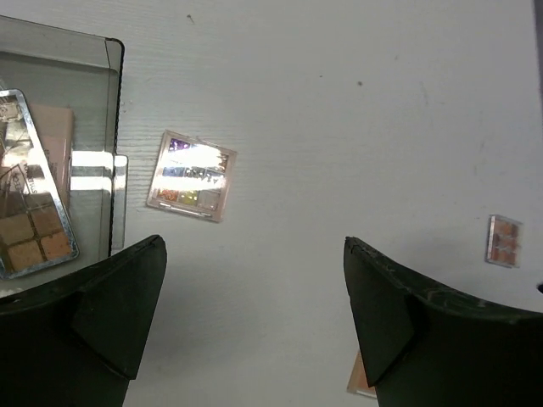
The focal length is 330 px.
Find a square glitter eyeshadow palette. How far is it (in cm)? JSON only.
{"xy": [193, 174], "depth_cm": 31.5}
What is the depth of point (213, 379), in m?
0.317
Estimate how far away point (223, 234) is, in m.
0.326
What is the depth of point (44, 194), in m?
0.245
